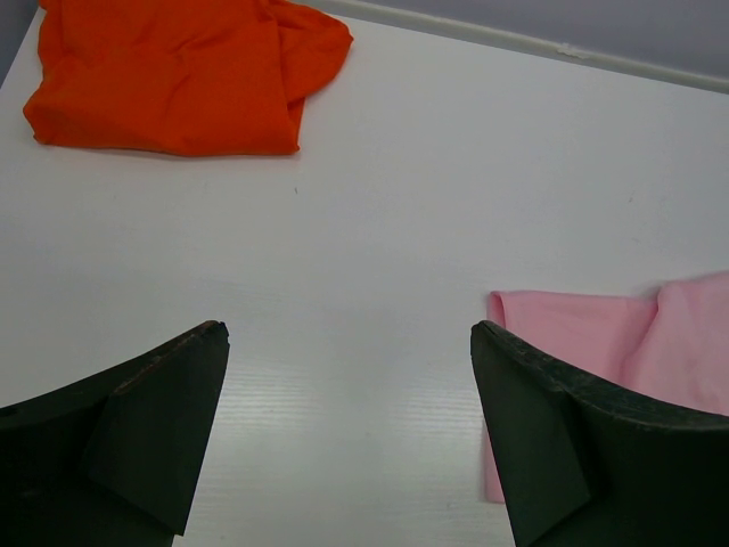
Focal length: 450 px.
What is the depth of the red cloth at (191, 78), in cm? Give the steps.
Physical span ~ 26.5 cm
Opposite edges: (43, 78), (333, 78)
Span in the image = 333 - 43 = 290 px
Depth = focal length * physical span / span in the image = 450 * 26.5 / 290 = 41.1 cm
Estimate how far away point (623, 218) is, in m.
0.474
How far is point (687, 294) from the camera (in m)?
0.444
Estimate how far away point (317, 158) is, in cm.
43.4
